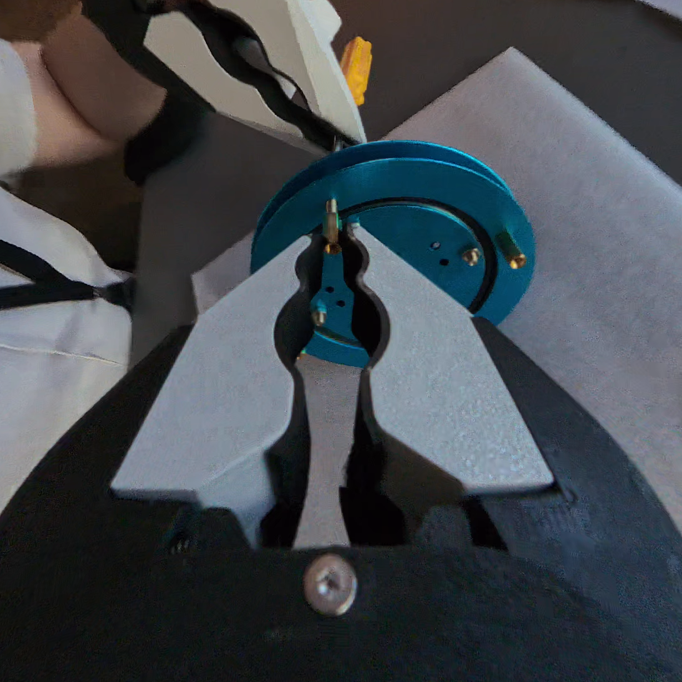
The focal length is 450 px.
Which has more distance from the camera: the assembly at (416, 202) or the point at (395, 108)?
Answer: The point at (395, 108).
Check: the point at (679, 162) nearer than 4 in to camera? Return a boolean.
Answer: False
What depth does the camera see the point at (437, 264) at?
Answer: 7.0 in.
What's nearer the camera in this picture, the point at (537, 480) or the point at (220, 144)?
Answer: The point at (537, 480).
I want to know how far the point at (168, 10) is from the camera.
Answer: 6.8 in.
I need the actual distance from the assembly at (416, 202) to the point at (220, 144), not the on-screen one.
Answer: 11.8 in.
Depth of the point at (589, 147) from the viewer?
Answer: 8.9 in.
